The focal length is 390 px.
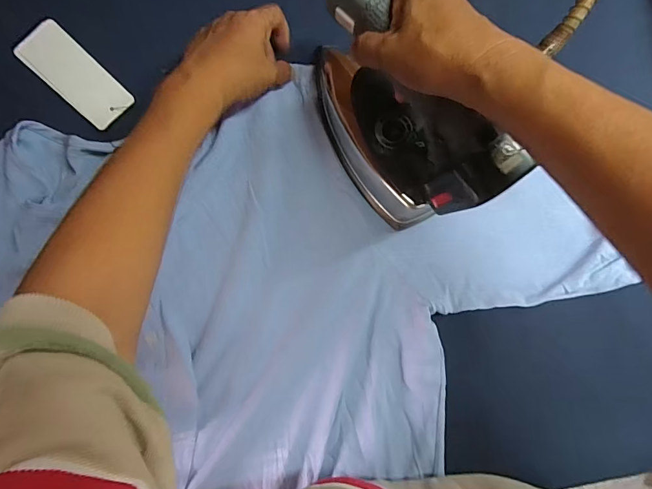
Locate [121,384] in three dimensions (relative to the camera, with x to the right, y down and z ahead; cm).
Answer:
(-10.1, 6.9, 18.8)

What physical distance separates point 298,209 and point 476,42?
0.21 meters

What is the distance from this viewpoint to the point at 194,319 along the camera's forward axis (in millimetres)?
358

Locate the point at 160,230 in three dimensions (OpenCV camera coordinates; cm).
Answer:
(-11.0, -0.9, 25.5)

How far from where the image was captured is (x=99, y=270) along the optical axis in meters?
0.20

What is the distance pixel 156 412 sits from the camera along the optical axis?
0.21 metres

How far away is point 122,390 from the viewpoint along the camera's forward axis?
186 mm

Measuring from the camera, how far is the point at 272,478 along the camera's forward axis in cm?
34.6

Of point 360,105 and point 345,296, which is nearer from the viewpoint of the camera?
point 360,105

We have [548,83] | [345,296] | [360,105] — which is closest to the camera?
[548,83]

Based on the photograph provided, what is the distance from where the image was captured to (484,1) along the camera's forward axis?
425 mm

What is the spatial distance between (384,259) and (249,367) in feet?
0.53

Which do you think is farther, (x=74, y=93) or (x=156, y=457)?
(x=74, y=93)

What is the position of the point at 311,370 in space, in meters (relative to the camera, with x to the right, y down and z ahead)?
(-0.013, 0.117, 0.360)

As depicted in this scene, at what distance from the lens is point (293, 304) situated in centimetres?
37.0

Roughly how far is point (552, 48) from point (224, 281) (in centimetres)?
31.7

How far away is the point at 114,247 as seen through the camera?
0.21 metres

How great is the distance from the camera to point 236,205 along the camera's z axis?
1.228 ft

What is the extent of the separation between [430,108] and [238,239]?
207 millimetres

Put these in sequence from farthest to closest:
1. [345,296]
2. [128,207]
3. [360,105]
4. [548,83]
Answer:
1. [345,296]
2. [360,105]
3. [128,207]
4. [548,83]

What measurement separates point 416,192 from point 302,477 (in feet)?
0.90

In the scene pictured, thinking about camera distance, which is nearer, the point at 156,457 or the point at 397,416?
the point at 156,457

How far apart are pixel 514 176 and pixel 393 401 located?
22.6 cm
